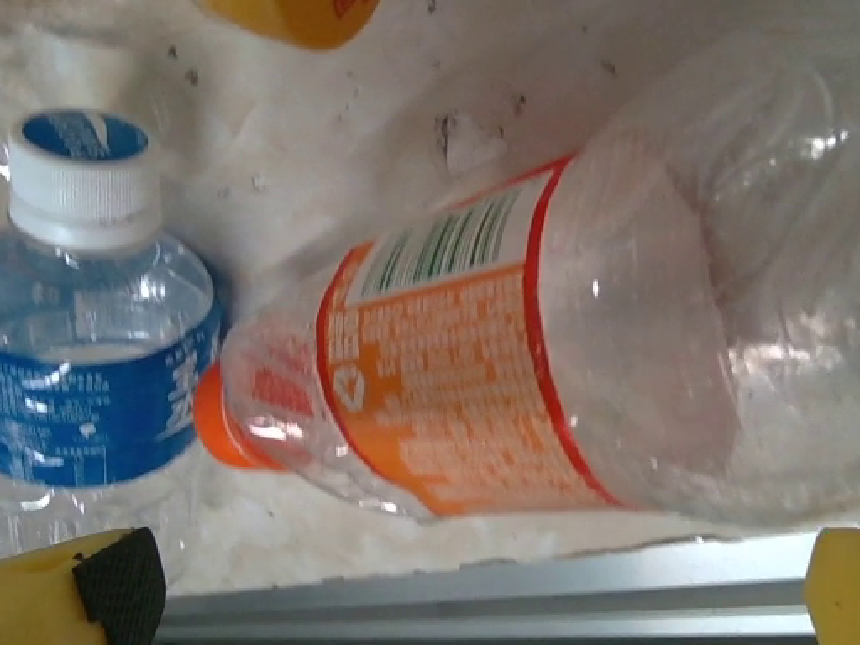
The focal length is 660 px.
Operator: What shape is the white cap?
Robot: Round, like a short cylinder
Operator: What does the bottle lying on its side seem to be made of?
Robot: Clear plastic
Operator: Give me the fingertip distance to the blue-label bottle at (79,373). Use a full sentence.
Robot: The separation between the fingertips and the blue-label bottle at (79,373) measures 111 mm.
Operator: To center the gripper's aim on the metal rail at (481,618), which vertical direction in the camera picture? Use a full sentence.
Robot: In this camera frame, the fingers aim at the metal rail at (481,618) once they move down.
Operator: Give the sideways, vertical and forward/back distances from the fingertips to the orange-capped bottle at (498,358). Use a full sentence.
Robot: Your fingertips get to the orange-capped bottle at (498,358) if you move the hand 1 mm right, 34 mm up and 1 mm back.
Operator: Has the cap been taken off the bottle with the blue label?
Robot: No, its cap is still on.
